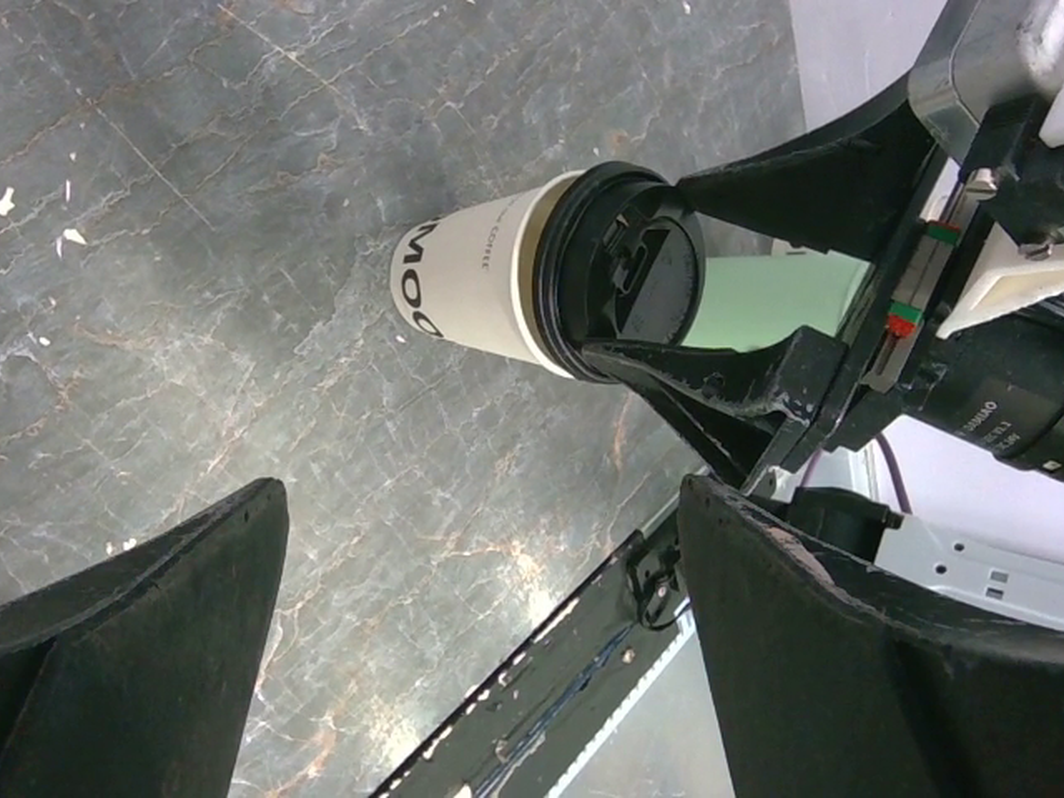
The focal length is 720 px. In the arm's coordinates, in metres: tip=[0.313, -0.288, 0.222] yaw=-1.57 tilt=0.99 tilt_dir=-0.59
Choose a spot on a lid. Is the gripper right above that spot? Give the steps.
Lid: pixel (620, 265)
Where the gripper would land: (170, 404)
Error right in the picture: about 0.127 m
Error up in the picture: about 0.056 m
Picture right, in the arm's axes = (cos(yaw), sin(yaw)) = (cos(-1.57), sin(-1.57)) = (0.001, -1.000)
Picture up, in the arm's axes = (-sin(yaw), cos(yaw)) = (1.000, 0.001)
Move = error right * picture right + error up * picture up = 0.127 * (0.001, -1.000) + 0.056 * (1.000, 0.001) = (0.056, -0.127) m
Goal = tip + move = (0.313, -0.288) + (0.056, -0.127) = (0.369, -0.415) m
Distance to move = sqrt(0.056^2 + (-0.127)^2) = 0.139 m
Lined up (within 0.02 m)? 0.139 >= 0.02, so no
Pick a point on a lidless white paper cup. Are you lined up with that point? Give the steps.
Lidless white paper cup: pixel (464, 256)
Where the gripper would land: (170, 404)
Error right in the picture: about 0.104 m
Error up in the picture: about 0.063 m
Picture right, in the arm's axes = (cos(yaw), sin(yaw)) = (cos(-1.57), sin(-1.57)) = (0.001, -1.000)
Picture up, in the arm's axes = (-sin(yaw), cos(yaw)) = (1.000, 0.001)
Move = error right * picture right + error up * picture up = 0.104 * (0.001, -1.000) + 0.063 * (1.000, 0.001) = (0.063, -0.104) m
Goal = tip + move = (0.313, -0.288) + (0.063, -0.104) = (0.376, -0.392) m
Distance to move = sqrt(0.063^2 + (-0.104)^2) = 0.122 m
Lined up (within 0.02 m)? 0.122 >= 0.02, so no
